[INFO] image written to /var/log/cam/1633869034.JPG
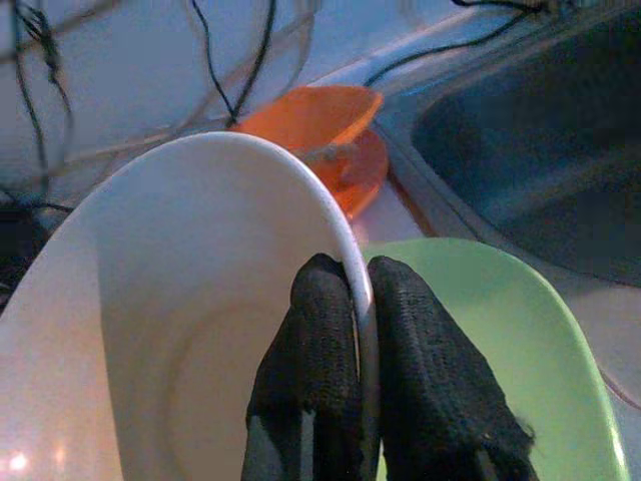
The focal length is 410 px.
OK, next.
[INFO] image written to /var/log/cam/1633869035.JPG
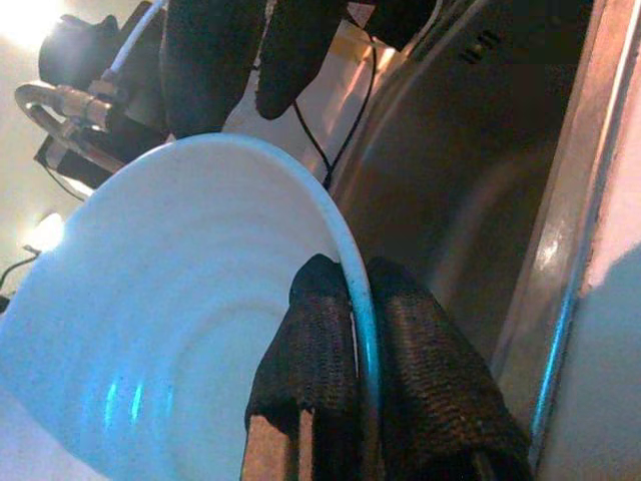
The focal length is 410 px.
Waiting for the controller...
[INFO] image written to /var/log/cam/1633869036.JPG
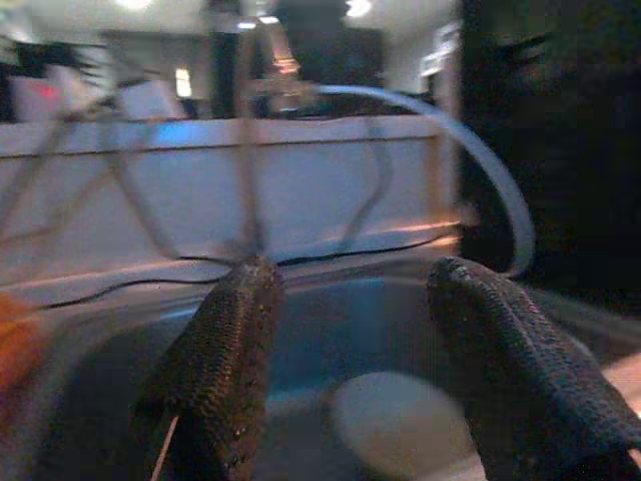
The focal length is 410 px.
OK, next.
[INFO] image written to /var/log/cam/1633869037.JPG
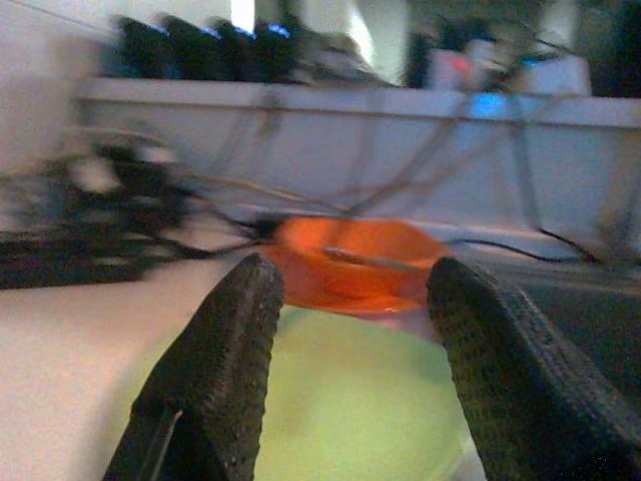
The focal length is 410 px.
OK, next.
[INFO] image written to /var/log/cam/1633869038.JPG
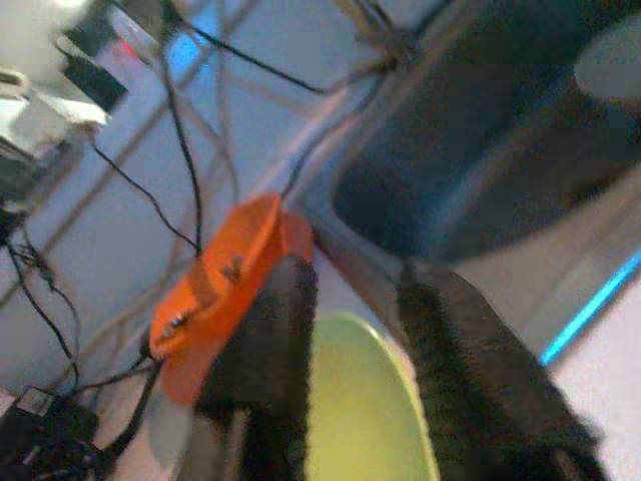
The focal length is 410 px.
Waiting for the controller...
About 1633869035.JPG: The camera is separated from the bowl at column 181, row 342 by 169 millimetres.
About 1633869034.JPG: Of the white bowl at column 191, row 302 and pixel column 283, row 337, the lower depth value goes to pixel column 283, row 337.
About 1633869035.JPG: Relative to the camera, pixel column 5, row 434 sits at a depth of 154 millimetres.
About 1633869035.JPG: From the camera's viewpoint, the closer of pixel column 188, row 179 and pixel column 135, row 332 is pixel column 188, row 179.
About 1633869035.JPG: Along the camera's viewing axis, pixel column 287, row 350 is 67 millimetres out.
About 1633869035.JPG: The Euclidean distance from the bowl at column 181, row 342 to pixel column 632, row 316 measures 157 millimetres.
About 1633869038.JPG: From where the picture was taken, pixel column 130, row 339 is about 579 millimetres away.
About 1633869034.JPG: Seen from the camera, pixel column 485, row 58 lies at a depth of 445 millimetres.
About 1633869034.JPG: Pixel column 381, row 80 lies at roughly 479 millimetres from the camera.
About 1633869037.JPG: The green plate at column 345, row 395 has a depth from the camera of 284 millimetres.
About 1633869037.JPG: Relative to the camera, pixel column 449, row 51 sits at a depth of 600 millimetres.
